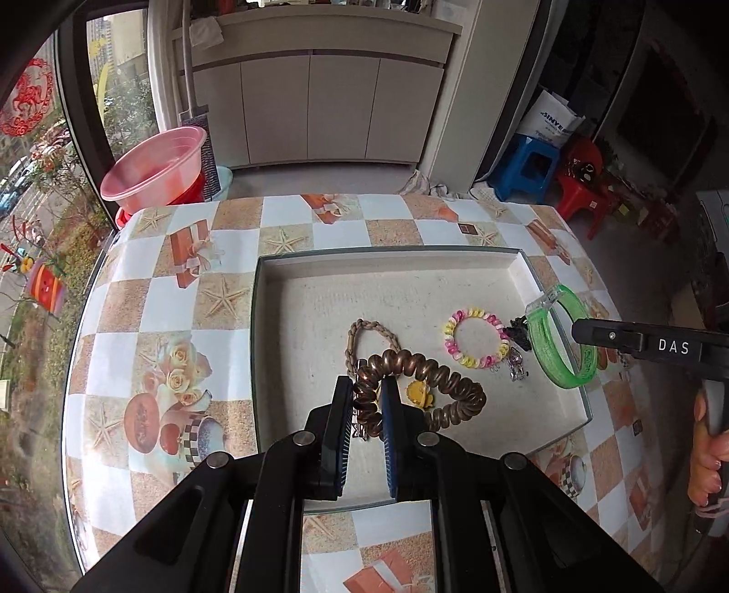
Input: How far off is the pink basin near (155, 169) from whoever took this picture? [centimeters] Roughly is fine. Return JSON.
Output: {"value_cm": 70}
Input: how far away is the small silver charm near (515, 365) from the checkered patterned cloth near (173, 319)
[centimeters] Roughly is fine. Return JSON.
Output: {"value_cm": 33}
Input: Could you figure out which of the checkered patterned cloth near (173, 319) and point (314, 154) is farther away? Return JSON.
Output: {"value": "point (314, 154)"}
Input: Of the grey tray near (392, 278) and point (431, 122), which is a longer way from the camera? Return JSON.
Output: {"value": "point (431, 122)"}
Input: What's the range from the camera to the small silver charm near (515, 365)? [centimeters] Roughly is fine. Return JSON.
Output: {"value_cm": 24}
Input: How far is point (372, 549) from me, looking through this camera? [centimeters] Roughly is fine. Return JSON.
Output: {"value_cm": 16}
